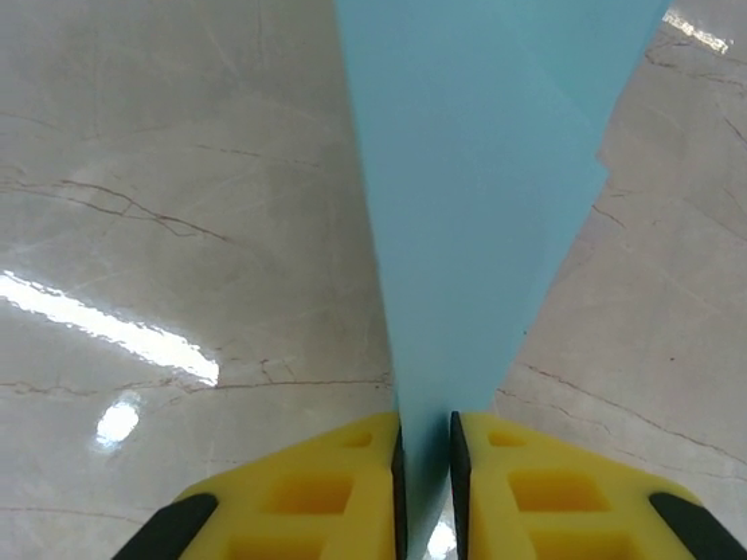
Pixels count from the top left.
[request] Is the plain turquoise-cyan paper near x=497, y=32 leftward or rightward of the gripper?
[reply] Right
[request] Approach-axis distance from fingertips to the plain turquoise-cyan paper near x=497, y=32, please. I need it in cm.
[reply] 5.0 centimeters
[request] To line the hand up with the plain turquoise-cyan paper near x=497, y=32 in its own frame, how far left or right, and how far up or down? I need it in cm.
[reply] 1.4 centimeters right / 6.3 centimeters up
